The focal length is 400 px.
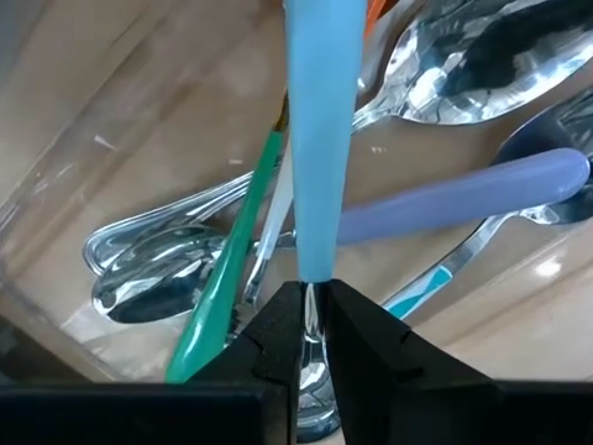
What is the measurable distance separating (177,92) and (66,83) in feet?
0.118

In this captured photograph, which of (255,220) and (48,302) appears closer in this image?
(255,220)

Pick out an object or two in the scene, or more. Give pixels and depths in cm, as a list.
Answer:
- light-blue utensil handle (316, 136): 7.7 cm

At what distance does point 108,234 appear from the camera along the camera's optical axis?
146 millimetres

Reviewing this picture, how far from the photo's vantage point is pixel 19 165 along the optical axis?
0.135 metres

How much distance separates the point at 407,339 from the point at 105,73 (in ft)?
0.381

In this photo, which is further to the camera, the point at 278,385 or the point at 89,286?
the point at 89,286

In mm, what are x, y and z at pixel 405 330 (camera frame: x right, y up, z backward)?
(20, -20, -76)

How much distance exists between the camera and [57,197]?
0.140 metres

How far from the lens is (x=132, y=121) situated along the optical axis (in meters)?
0.129

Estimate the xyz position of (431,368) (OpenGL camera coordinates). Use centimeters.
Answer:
(2.1, -2.2, -6.2)

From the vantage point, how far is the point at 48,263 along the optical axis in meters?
0.152

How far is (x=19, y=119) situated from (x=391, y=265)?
140mm

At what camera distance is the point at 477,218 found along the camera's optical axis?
0.133 m

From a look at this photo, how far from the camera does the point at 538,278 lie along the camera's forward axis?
6.24 inches

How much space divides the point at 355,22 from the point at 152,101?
0.083m

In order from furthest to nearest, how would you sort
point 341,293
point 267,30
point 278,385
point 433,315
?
point 433,315 > point 267,30 > point 341,293 > point 278,385

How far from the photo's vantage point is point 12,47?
118mm
